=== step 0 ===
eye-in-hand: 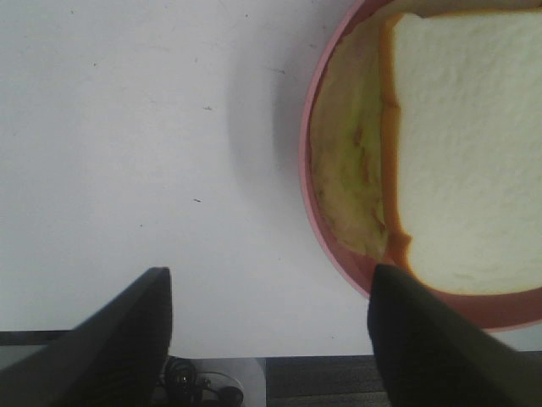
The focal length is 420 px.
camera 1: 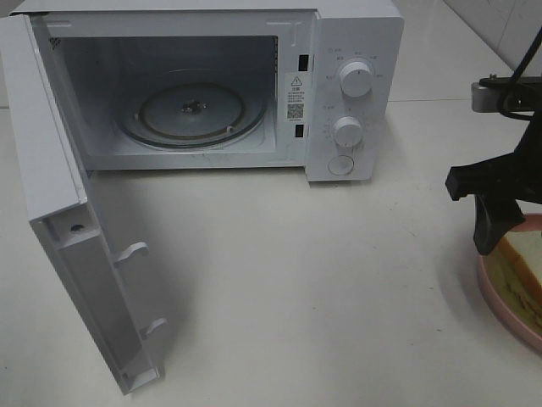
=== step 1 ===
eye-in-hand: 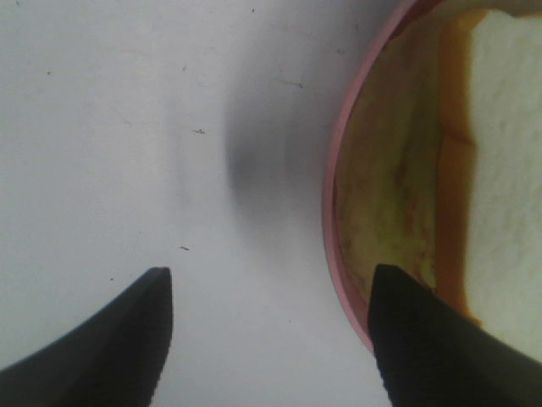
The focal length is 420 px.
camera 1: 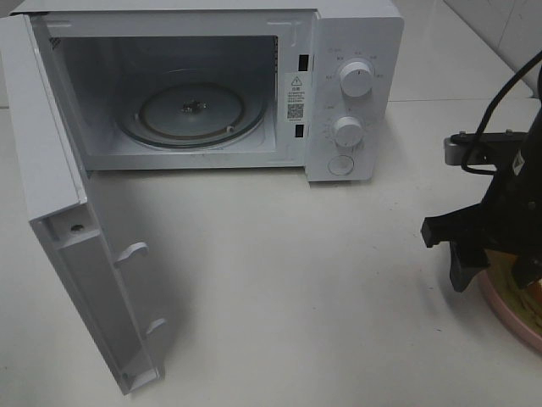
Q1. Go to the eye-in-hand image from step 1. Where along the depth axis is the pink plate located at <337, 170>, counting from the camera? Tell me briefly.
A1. About 16.6 cm from the camera.

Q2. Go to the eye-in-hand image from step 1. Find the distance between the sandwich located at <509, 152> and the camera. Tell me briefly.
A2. It's roughly 12.7 cm from the lens.

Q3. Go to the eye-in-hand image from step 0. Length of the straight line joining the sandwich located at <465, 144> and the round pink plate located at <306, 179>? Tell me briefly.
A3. About 7.5 cm.

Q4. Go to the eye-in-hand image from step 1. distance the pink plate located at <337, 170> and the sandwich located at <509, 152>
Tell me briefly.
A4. Straight line: 6.0 cm.

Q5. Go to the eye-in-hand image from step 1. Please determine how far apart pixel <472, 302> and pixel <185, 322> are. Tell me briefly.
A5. 12.6 cm or so.

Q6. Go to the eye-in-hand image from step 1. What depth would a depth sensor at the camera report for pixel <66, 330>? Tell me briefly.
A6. 20.2 cm or so.

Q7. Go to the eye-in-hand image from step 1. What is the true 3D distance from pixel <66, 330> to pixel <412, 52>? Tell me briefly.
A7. Straight line: 19.2 cm.

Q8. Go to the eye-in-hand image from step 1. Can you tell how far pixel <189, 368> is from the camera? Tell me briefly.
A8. Depth: 21.1 cm.

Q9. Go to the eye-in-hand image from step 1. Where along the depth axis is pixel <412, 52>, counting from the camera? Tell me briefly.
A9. Approximately 14.3 cm.

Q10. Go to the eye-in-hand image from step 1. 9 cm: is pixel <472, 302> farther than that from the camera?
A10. Yes.

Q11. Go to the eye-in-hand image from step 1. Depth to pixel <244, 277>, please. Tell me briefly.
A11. Maybe 19.6 cm.

